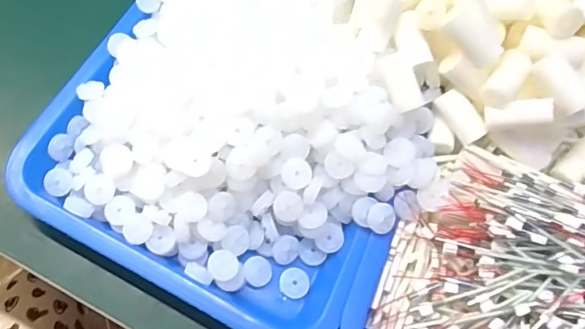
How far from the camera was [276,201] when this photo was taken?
351mm

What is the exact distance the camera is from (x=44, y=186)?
35.5 centimetres

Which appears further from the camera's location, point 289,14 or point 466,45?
point 289,14

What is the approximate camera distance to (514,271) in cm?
34.9

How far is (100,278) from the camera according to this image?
0.348 metres

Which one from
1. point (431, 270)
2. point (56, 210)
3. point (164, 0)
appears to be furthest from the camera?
point (164, 0)

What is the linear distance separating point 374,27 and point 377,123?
2.80 inches

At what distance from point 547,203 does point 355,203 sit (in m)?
0.126

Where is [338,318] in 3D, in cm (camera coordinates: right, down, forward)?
(2.9, 10.1, 33.7)

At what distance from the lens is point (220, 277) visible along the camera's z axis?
1.122 ft

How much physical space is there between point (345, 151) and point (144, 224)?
0.494ft

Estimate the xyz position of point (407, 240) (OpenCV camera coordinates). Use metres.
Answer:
(0.082, 0.054, 0.372)

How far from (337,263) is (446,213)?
3.35 inches

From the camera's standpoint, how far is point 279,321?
333 millimetres

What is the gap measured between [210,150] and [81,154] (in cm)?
11.5

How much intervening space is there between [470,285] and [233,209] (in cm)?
16.8

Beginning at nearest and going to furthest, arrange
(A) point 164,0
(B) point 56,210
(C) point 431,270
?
(B) point 56,210 → (C) point 431,270 → (A) point 164,0

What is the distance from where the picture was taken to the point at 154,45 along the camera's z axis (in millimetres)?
383

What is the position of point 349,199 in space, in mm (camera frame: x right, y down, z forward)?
(40, 25, 366)

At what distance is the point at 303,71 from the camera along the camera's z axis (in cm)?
35.3

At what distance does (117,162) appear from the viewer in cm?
34.9

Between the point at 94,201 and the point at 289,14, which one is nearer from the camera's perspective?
the point at 94,201

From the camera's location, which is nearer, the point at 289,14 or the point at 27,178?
the point at 27,178
